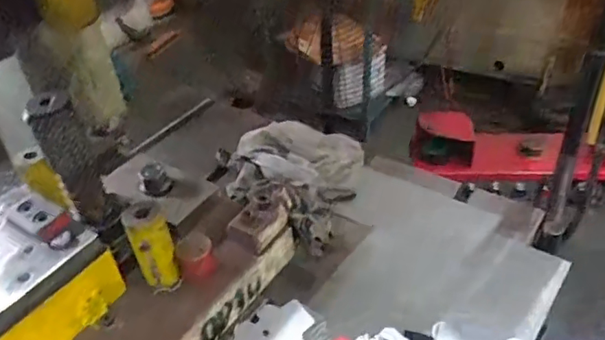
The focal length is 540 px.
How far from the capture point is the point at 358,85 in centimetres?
213.2

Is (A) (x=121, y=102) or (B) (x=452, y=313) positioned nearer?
(B) (x=452, y=313)

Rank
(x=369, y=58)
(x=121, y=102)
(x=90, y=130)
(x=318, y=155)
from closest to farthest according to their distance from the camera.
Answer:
1. (x=90, y=130)
2. (x=318, y=155)
3. (x=121, y=102)
4. (x=369, y=58)

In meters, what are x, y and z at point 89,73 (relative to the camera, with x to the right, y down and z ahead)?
(-0.421, -0.192, 1.066)

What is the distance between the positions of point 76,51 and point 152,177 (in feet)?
1.592

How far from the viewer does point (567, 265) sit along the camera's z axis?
2.449 feet

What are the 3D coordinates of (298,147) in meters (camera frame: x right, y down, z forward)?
(-0.008, -0.041, 0.959)

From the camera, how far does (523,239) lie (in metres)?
0.771

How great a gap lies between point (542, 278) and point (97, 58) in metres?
0.865

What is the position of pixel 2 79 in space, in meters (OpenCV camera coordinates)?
(-0.589, -0.177, 1.053)

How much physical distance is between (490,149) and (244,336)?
2.916 feet

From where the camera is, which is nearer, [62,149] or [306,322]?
[62,149]

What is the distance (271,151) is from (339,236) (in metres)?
0.204

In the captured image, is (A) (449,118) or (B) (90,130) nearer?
(B) (90,130)

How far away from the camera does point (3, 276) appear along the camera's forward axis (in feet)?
1.668

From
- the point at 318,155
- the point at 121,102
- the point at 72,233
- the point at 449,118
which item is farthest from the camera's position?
the point at 449,118

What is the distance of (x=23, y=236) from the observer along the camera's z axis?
21.36 inches

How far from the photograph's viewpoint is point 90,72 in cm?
106.6

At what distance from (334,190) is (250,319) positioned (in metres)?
0.308

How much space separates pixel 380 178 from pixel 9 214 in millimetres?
557

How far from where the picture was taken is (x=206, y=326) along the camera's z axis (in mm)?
572

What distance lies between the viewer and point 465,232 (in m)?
0.797

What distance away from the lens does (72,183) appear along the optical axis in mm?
584
